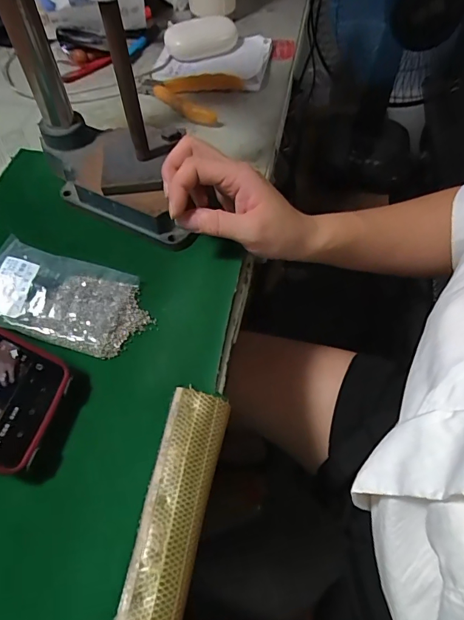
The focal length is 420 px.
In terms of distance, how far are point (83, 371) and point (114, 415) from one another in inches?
1.73

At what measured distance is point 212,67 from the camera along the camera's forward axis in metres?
0.578

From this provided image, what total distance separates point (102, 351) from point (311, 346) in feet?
0.902

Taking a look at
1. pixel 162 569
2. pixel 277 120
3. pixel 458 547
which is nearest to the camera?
pixel 458 547

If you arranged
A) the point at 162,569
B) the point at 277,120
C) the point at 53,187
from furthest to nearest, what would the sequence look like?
the point at 277,120 > the point at 53,187 > the point at 162,569

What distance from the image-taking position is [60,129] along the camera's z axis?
41.6 centimetres

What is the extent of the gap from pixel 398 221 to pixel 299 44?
0.376 m

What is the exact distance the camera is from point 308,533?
98.7cm

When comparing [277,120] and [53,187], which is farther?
[277,120]

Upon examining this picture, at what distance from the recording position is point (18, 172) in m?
0.453

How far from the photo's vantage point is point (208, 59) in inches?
22.74

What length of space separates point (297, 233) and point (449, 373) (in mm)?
165

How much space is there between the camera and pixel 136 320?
344 millimetres

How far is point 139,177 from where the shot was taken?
37.8 centimetres

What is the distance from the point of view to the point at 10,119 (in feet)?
1.684

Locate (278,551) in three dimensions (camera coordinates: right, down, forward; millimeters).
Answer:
(107, 553, 955)

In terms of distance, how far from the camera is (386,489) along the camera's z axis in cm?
25.3

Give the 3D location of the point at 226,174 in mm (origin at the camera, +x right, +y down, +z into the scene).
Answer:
(-4, -101, 319)

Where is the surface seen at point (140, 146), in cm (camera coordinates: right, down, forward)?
(-8.1, -14.5, 38.0)

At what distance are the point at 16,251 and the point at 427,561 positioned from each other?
0.376 m

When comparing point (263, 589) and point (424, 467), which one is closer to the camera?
point (424, 467)

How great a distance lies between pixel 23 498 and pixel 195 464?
113 mm

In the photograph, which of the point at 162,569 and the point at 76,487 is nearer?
the point at 162,569
